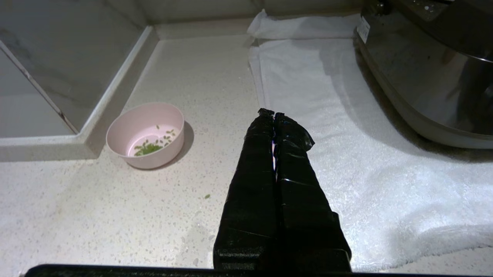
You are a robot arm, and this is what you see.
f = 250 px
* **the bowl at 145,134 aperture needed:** 11.6cm
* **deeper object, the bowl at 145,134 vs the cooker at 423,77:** the bowl
